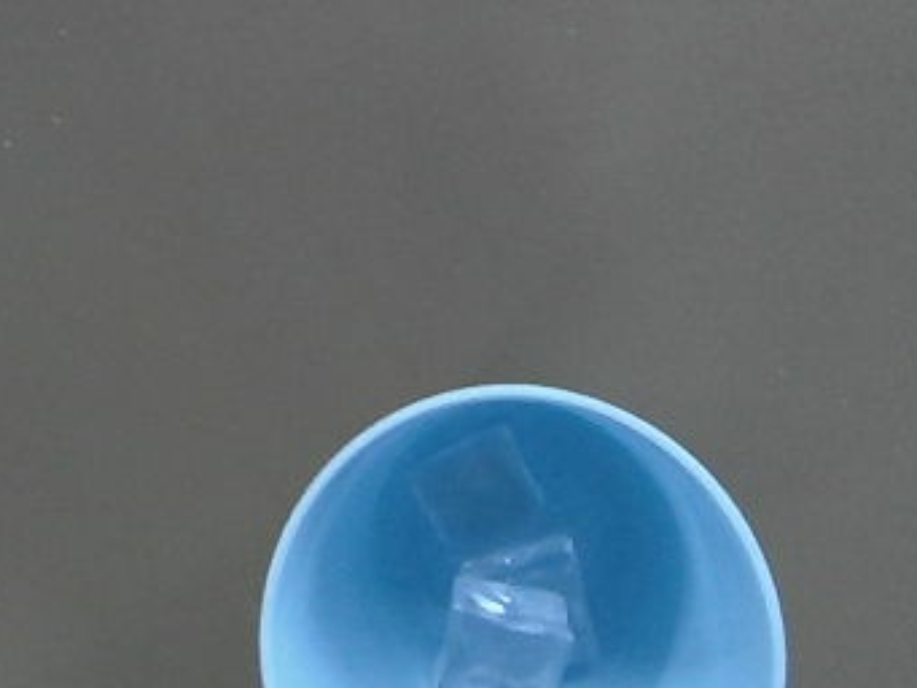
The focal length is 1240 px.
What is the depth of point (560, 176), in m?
0.27
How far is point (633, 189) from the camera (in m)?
0.27
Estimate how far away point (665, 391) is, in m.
0.26
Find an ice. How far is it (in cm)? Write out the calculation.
Location: (506, 632)
Edge pixels: (443, 652), (561, 676)
Size in pixels = √((561 − 443)² + (676 − 652)²) = 120 px
True size ≈ 2.3 cm
Distance from the camera = focal length × true size ÷ size in pixels = 1240 × 2.3 ÷ 120 = 23.8 cm
